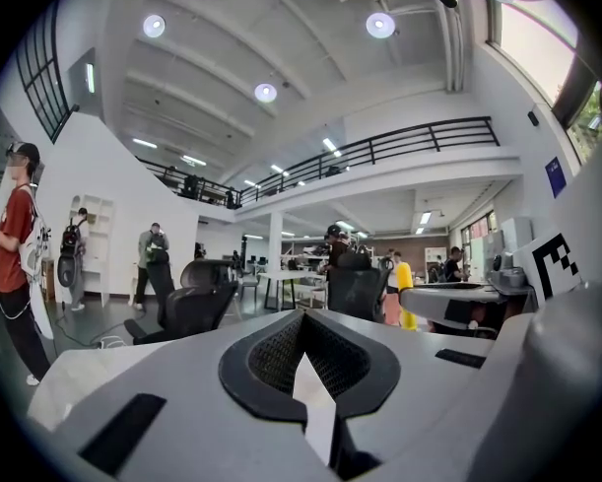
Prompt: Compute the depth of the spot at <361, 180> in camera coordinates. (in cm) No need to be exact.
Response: 257

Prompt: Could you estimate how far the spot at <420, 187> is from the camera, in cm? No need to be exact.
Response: 209

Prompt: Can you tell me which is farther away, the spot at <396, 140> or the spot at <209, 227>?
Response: spot at <209, 227>

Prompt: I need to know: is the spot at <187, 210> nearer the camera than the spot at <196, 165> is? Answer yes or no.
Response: Yes.

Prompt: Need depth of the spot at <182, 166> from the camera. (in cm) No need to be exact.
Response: 485

